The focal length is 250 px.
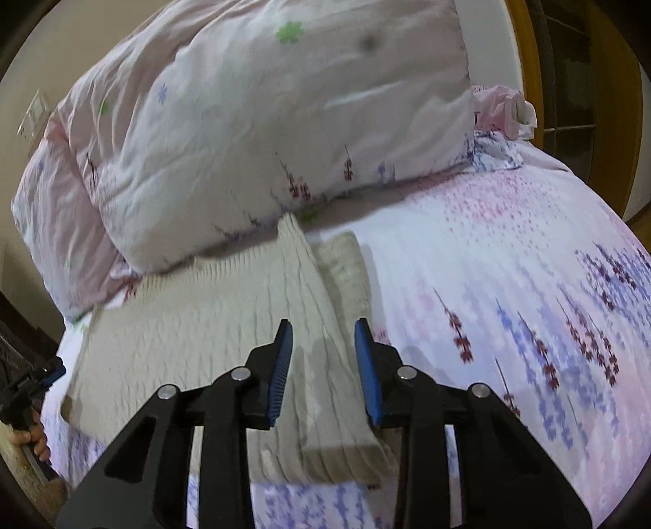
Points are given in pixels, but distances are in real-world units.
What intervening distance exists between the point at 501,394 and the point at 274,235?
27.3cm

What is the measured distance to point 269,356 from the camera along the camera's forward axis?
9.1 centimetres

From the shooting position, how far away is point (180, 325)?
0.749 feet

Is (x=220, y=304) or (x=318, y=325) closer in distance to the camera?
(x=318, y=325)

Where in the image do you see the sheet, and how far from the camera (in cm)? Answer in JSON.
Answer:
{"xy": [509, 293], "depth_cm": 14.8}

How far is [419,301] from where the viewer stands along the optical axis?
17.5 cm

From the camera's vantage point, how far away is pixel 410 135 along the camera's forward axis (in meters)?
0.214

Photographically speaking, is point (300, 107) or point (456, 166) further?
point (456, 166)

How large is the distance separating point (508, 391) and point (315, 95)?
0.827 ft

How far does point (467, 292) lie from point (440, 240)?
6.0 cm

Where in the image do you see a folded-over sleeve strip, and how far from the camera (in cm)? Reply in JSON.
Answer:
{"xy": [309, 293], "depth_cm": 18.6}

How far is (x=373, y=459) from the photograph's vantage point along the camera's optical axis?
97 millimetres

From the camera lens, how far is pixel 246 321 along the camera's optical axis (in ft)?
0.660

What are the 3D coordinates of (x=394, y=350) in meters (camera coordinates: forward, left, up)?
(0.094, -0.028, -0.034)

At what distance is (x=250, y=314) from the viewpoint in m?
0.205

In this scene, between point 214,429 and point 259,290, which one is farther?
point 259,290

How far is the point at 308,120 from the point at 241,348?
0.631 feet

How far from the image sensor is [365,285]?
0.595 feet

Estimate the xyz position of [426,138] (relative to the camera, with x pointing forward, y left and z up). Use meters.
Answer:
(0.219, -0.104, 0.131)
